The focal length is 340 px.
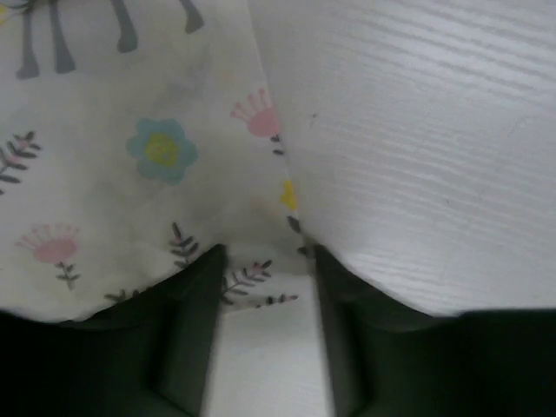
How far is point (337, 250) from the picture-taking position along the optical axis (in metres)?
0.142

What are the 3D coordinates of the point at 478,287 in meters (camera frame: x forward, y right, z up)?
(0.144, 0.084, -0.031)

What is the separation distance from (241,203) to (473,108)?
0.298 ft

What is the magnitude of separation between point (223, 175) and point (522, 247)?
0.123 m

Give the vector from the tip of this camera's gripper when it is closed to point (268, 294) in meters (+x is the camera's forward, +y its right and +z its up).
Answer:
(0.005, 0.000, -0.020)

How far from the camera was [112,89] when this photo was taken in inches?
4.85

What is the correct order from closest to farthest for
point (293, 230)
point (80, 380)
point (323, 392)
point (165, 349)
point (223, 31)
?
point (80, 380), point (165, 349), point (223, 31), point (293, 230), point (323, 392)

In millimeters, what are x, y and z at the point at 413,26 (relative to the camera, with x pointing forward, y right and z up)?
(108, 42, 60)

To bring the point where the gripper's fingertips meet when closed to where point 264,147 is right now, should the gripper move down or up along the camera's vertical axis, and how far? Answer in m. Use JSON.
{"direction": "up", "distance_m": 0.041}

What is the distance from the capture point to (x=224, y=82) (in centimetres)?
11.9

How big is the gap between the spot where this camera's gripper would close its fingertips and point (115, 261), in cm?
7.0

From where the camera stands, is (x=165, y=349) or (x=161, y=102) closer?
(x=165, y=349)

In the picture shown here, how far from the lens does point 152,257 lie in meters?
0.152

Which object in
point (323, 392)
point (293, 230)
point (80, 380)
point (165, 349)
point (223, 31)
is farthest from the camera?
point (323, 392)

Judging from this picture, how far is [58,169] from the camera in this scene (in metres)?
0.138

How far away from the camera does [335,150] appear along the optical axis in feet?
0.413

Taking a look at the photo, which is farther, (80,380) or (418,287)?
(418,287)

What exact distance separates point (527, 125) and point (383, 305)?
0.292 feet

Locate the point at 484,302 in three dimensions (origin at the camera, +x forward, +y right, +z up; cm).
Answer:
(14.7, 8.9, -3.9)

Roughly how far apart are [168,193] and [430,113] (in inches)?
4.09

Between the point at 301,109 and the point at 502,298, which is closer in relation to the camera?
the point at 301,109

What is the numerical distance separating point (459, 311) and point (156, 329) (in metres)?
0.133

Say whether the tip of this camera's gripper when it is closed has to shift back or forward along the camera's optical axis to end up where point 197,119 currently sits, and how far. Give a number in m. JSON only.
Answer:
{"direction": "back", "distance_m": 0.024}

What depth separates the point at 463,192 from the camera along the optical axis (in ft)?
0.420

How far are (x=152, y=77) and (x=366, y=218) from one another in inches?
3.76

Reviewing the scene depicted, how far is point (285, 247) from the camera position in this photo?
144 millimetres

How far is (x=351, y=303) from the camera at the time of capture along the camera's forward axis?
8.2 cm
